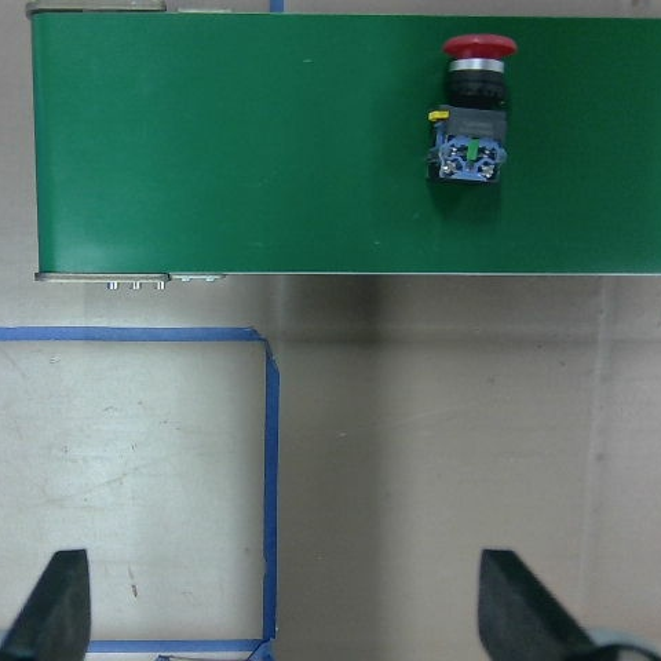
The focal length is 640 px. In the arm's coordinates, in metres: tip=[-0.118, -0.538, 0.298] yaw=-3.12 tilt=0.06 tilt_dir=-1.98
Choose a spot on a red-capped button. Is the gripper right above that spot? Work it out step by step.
Red-capped button: pixel (471, 120)
Going straight down, the gripper lands at: (251, 386)
Gap right in the picture ≈ 0.127 m
Gap up in the picture ≈ 0.164 m
Picture right, in the arm's axes = (cos(yaw), sin(yaw)) = (cos(-3.12), sin(-3.12)) = (-1.000, -0.022)
Picture up, in the arm's axes = (-sin(yaw), cos(yaw)) = (0.022, -1.000)
Move = gap right * picture right + gap up * picture up = 0.127 * (-1.000, -0.022) + 0.164 * (0.022, -1.000) = (-0.123, -0.167) m
New position = tip + move = (-0.118, -0.538) + (-0.123, -0.167) = (-0.241, -0.705) m
Distance to move = sqrt((-0.123)^2 + (-0.167)^2) = 0.207 m
Lined up (within 0.02 m)? 0.207 >= 0.02, so no
